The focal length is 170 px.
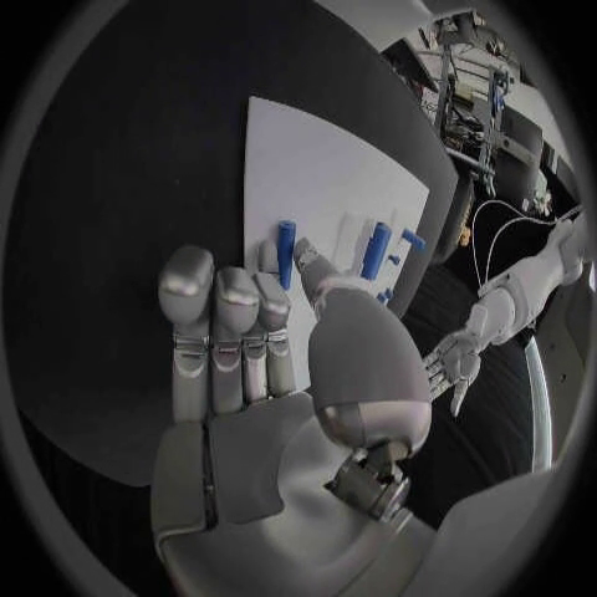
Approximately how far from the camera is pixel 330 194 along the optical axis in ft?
0.487

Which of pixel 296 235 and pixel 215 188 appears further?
pixel 296 235

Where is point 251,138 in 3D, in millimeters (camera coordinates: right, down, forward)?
(-28, -87, 92)

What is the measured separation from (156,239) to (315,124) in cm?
14.0

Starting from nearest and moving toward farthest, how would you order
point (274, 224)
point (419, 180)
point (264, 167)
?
point (264, 167)
point (274, 224)
point (419, 180)

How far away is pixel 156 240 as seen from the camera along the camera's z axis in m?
0.093

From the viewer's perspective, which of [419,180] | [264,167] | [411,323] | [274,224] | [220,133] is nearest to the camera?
[220,133]

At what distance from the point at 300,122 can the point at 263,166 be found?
0.134ft

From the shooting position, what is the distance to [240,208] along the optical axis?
119 millimetres

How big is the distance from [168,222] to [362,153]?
0.606 ft

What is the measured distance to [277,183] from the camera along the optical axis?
118mm

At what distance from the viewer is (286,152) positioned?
0.108 meters

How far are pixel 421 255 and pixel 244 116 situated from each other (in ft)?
1.864

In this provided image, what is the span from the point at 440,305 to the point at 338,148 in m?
1.964

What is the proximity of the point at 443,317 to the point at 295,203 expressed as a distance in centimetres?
187.0

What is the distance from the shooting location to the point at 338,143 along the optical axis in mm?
124

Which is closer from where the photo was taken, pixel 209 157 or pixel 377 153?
pixel 209 157

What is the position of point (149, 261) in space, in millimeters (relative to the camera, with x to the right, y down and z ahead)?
(-109, -22, 97)

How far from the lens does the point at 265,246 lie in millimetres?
134

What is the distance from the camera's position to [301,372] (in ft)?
0.985

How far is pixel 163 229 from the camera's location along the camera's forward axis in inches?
3.68

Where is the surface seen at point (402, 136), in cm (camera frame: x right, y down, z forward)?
(15.0, -17.9, 16.0)

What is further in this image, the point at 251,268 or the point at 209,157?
the point at 251,268
